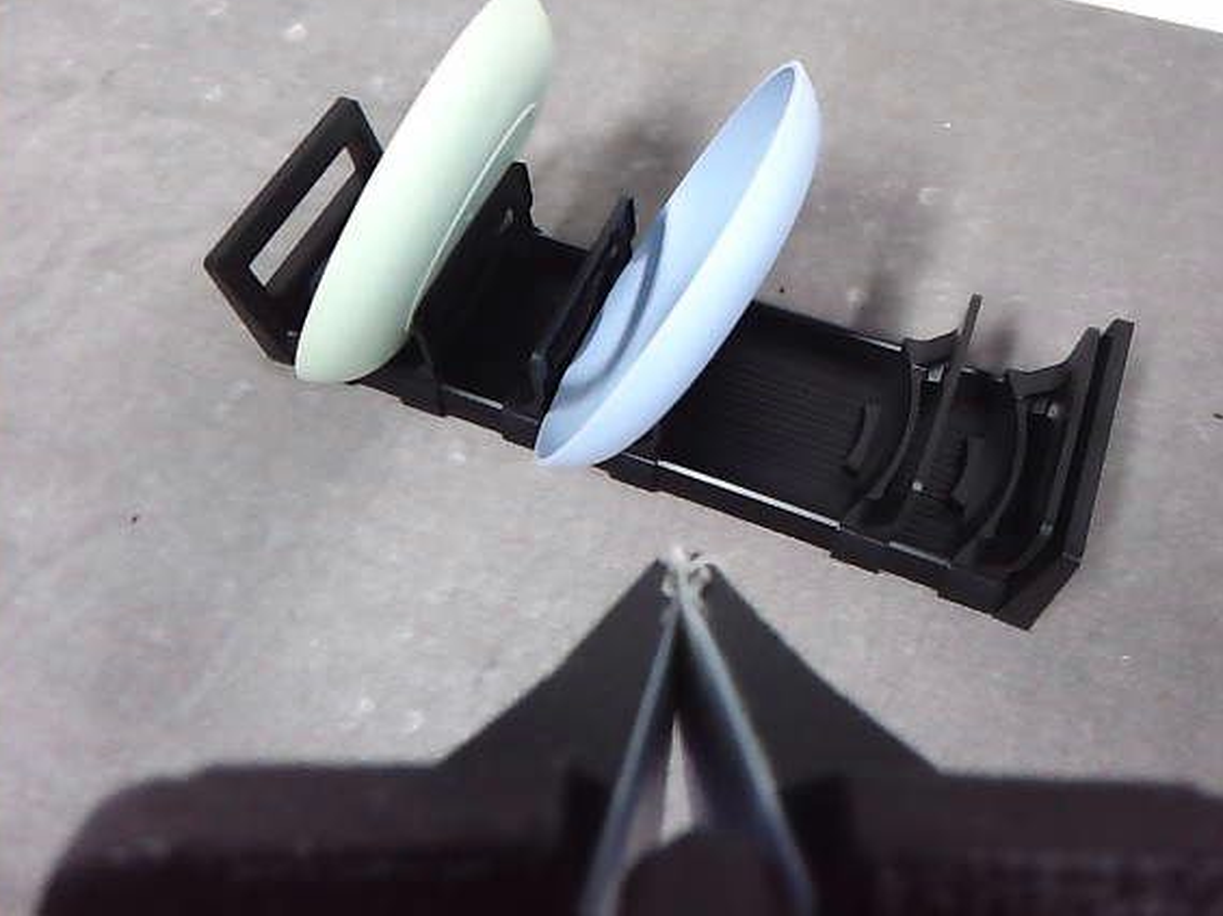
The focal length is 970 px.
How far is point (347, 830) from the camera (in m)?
0.053
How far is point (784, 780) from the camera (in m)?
0.076
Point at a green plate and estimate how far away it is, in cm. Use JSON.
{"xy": [425, 178], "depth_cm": 35.2}
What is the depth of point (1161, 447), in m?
0.471
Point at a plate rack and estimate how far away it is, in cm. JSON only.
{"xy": [1001, 462], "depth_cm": 44.9}
